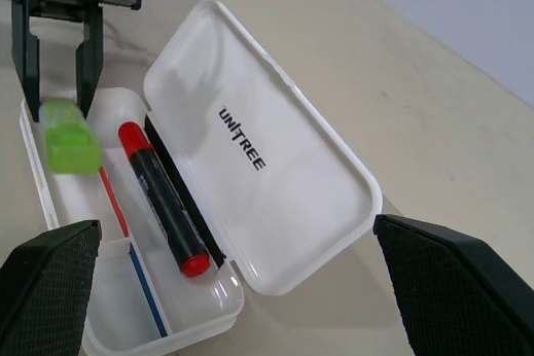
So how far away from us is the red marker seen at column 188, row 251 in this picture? 22.8 cm
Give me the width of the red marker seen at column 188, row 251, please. 1.7 cm
